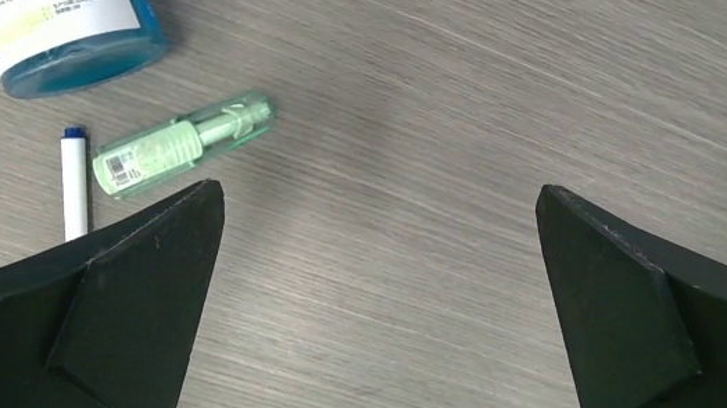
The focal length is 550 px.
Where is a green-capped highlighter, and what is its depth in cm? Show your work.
Position in the image: (131, 164)
Edges: (98, 179), (273, 106)
Span in pixels = sqrt((273 - 98)**2 + (179 - 106)**2) = 190 px
Real span ~ 8.7 cm
Depth = focal length * real span / span in pixels = 550 * 8.7 / 190 = 25.2 cm
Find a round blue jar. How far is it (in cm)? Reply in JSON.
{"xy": [60, 10], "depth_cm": 20.2}
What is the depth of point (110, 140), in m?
0.261
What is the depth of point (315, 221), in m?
0.278
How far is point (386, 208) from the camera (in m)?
0.284
